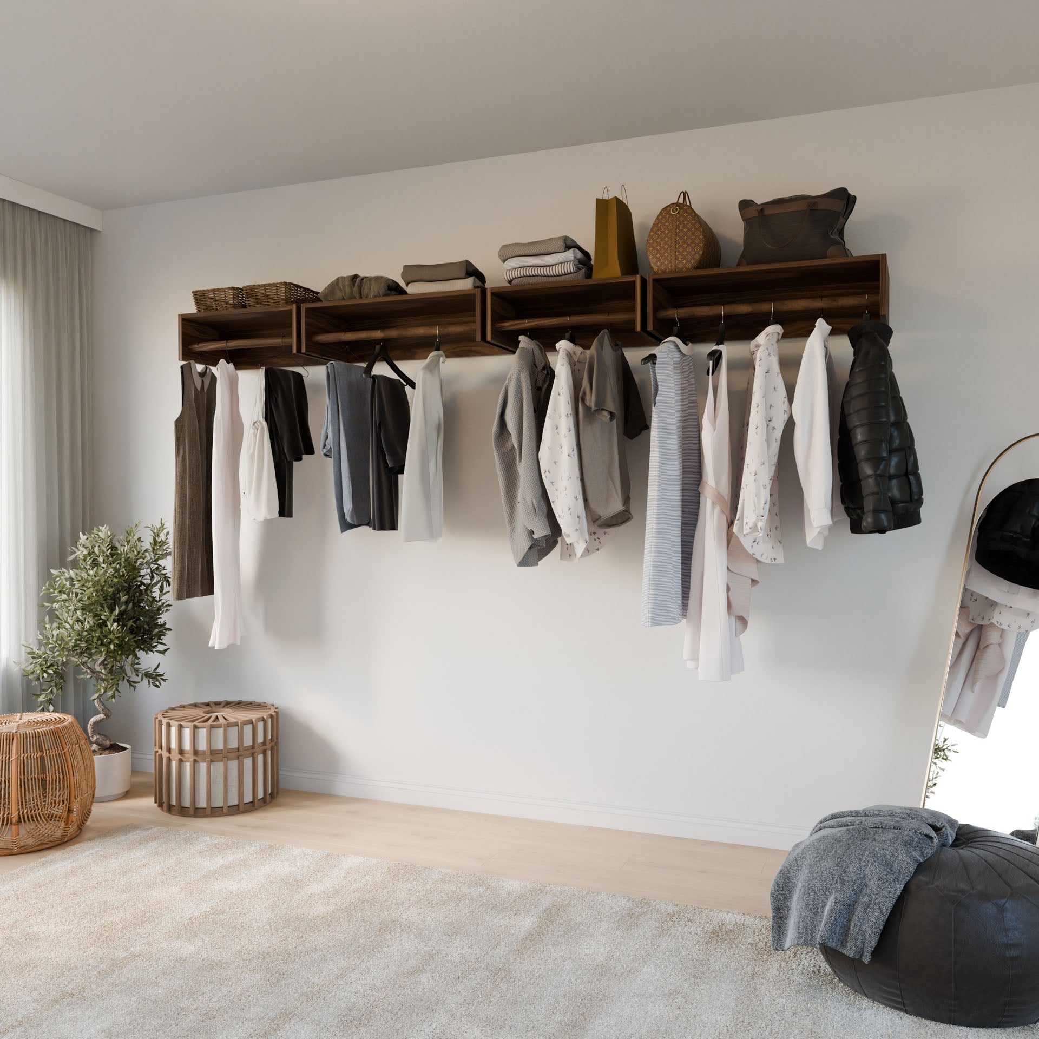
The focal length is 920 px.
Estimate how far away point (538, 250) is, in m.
3.133
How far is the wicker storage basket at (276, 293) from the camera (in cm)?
350.4
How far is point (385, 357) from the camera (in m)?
3.457
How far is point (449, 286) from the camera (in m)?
3.266
